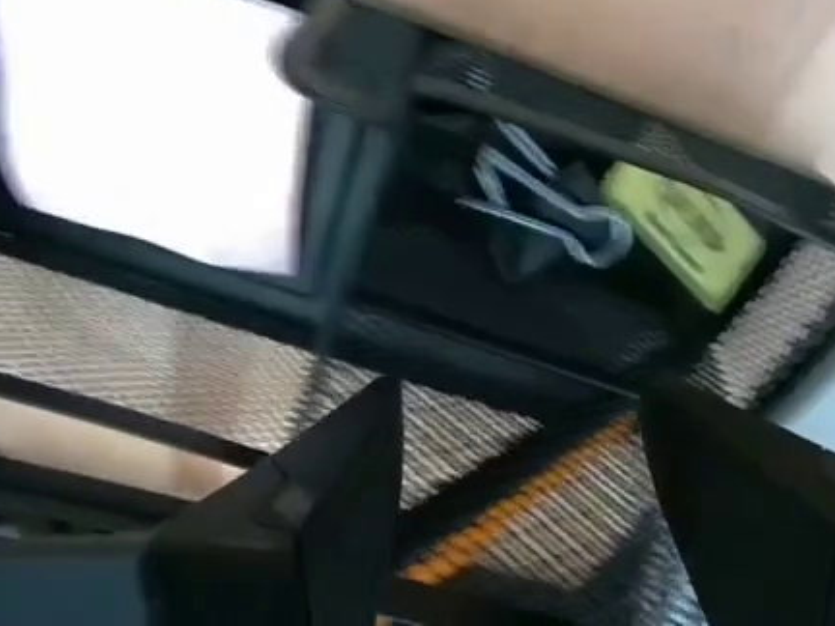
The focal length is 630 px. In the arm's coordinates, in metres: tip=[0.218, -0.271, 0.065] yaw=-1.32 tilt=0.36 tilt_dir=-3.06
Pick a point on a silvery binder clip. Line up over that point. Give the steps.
Silvery binder clip: at (536, 211)
Going straight down, the gripper lands at: (516, 229)
Offset right in the picture ≈ 0.004 m
Offset up in the picture ≈ 0.005 m
Picture right, in the arm's axes = (cos(yaw), sin(yaw)) = (cos(-1.32), sin(-1.32)) = (0.248, -0.969)
Picture up, in the arm's axes = (-sin(yaw), cos(yaw)) = (0.969, 0.248)
Move = offset right · picture right + offset up · picture up = 0.004 · (0.248, -0.969) + 0.005 · (0.969, 0.248) = (0.006, -0.003) m
Target = tip + move = (0.218, -0.271) + (0.006, -0.003) = (0.224, -0.274) m
Length of the move = √(0.006² + (-0.003)²) = 0.007 m
Lined up already (within 0.02 m)? 0.007 < 0.02, so yes
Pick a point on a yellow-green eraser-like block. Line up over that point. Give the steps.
Yellow-green eraser-like block: at (685, 236)
Going straight down, the gripper lands at: (516, 229)
Offset right in the picture ≈ 0.037 m
Offset up in the picture ≈ 0.004 m
Picture right, in the arm's axes = (cos(yaw), sin(yaw)) = (cos(-1.32), sin(-1.32)) = (0.248, -0.969)
Picture up, in the arm's axes = (-sin(yaw), cos(yaw)) = (0.969, 0.248)
Move = offset right · picture right + offset up · picture up = 0.037 · (0.248, -0.969) + 0.004 · (0.969, 0.248) = (0.013, -0.035) m
Target = tip + move = (0.218, -0.271) + (0.013, -0.035) = (0.231, -0.306) m
Length of the move = √(0.013² + (-0.035)²) = 0.037 m
Lined up already (within 0.02 m)? 0.037 ≥ 0.02, so no
